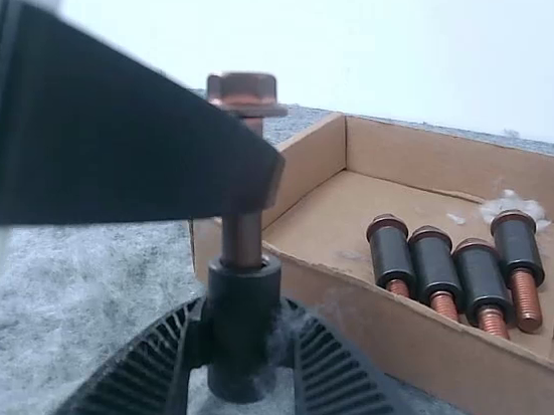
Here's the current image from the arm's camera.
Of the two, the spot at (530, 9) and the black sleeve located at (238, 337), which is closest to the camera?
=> black sleeve located at (238, 337)
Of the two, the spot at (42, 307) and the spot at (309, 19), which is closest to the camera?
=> spot at (42, 307)
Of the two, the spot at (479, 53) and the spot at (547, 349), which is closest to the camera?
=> spot at (547, 349)
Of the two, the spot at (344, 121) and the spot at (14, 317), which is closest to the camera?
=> spot at (14, 317)
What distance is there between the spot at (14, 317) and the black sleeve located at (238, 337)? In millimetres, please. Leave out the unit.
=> 131
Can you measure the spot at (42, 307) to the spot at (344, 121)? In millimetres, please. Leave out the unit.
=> 212
